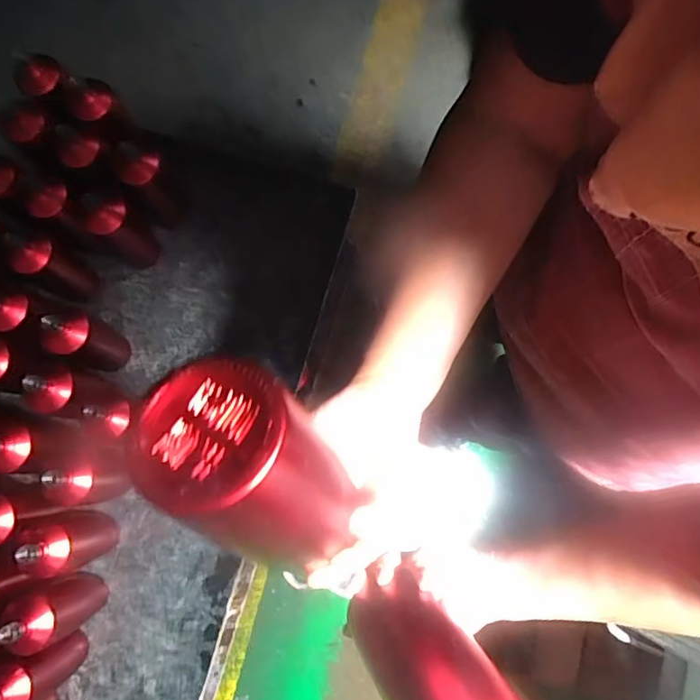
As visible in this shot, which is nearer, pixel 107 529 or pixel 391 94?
pixel 107 529

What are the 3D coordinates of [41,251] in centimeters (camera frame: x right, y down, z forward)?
(-49.2, -15.6, 82.6)

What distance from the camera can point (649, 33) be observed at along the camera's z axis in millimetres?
197

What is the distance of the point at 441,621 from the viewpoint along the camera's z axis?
399 millimetres

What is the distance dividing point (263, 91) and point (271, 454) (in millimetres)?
1340

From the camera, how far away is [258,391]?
22.0cm

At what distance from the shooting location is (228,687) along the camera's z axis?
112.3 centimetres

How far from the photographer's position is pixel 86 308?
963mm

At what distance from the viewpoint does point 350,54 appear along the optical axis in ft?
4.861

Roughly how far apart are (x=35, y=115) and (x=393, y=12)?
1.084 metres

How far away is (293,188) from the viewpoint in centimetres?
100.6

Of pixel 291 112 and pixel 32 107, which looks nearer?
pixel 32 107

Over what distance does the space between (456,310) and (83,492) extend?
0.655 metres

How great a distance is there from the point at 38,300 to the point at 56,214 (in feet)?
0.590

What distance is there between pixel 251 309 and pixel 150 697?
69.4cm

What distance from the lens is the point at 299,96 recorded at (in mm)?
1407

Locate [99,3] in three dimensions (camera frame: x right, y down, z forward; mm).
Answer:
(-658, -910, 1393)

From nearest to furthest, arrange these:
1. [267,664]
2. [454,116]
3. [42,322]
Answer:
1. [454,116]
2. [42,322]
3. [267,664]

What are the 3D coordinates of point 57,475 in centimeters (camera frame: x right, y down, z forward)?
(-41.4, 17.9, 71.8)

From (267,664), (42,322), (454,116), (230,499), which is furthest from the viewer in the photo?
(267,664)

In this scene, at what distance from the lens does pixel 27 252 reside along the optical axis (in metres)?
0.811

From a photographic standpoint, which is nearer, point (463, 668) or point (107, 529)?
point (463, 668)

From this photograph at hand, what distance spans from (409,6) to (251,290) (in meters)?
1.099
